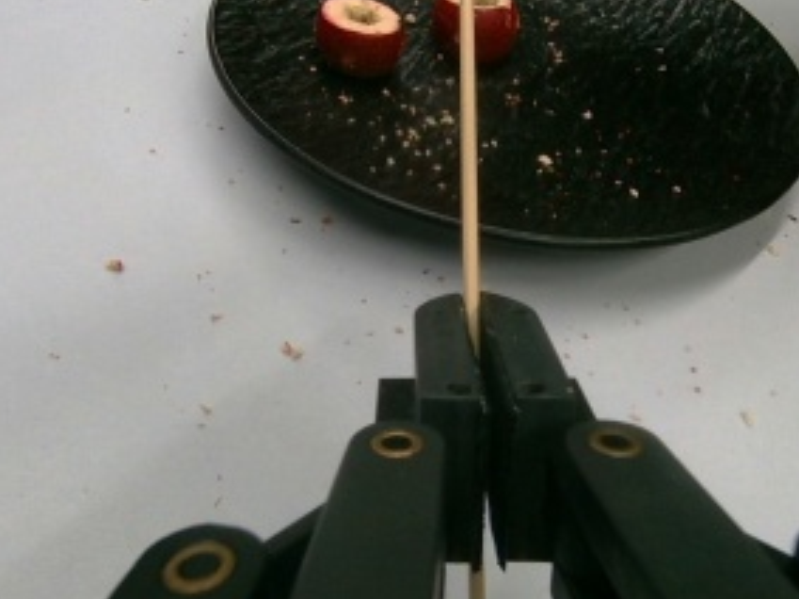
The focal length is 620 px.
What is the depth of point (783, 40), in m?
0.281
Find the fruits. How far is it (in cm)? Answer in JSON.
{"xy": [359, 32], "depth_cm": 19.3}
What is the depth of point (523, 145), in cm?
19.9
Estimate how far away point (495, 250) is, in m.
0.182
